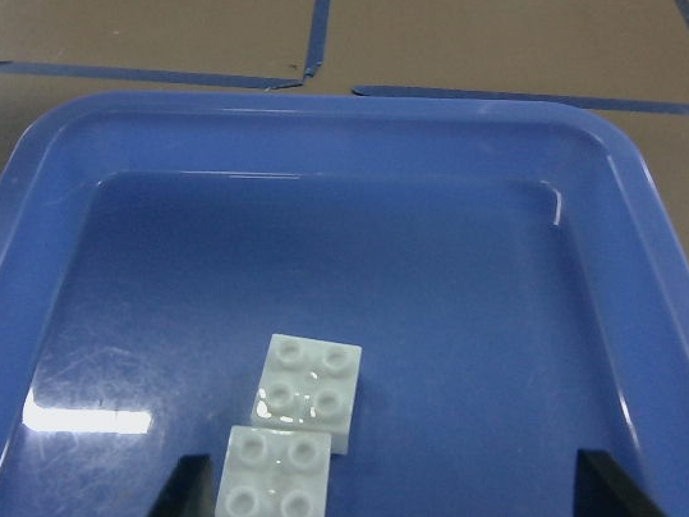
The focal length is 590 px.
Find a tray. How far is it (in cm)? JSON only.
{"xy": [481, 242], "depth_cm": 26.4}
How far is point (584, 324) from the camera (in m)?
0.239
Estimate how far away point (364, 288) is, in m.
0.247
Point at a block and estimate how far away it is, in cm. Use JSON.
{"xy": [271, 502], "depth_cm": 17.8}
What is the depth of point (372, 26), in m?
0.370
